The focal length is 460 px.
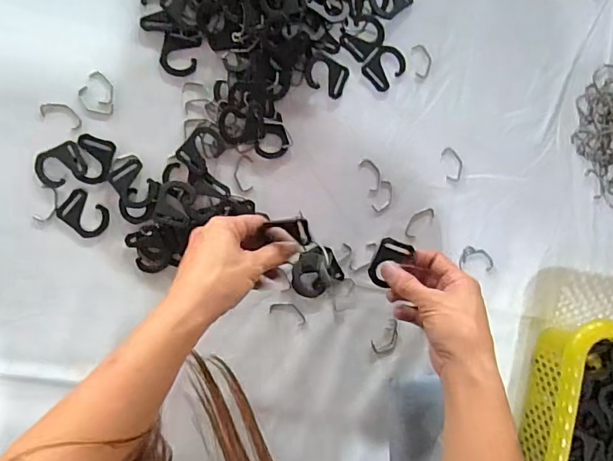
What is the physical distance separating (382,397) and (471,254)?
0.582 ft

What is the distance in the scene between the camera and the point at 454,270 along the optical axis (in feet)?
1.323

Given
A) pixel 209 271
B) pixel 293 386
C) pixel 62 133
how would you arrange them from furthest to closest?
pixel 293 386, pixel 62 133, pixel 209 271

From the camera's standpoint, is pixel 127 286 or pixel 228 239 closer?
pixel 228 239

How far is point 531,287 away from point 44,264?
50.0 centimetres

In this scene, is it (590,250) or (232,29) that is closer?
(232,29)

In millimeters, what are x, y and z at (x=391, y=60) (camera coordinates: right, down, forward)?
(88, -174, 475)

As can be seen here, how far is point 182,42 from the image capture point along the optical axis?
0.441 metres

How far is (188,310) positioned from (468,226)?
0.321 m

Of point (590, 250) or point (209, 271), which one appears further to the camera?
point (590, 250)

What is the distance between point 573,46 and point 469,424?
42.1 centimetres

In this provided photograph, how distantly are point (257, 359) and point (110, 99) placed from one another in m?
0.289

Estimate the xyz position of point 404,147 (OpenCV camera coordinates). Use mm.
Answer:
(102, -86, 479)

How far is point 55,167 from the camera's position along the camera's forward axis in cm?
42.9

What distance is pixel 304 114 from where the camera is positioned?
0.461 meters

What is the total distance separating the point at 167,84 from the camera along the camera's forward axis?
1.450 ft

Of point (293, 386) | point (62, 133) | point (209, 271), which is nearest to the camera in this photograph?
point (209, 271)

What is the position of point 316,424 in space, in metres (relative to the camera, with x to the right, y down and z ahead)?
(0.011, 0.202, 0.479)

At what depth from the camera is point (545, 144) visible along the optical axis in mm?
506

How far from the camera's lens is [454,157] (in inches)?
19.31

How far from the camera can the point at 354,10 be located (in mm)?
463

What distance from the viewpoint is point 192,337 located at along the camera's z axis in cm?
31.4

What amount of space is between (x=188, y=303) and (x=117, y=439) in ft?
0.292
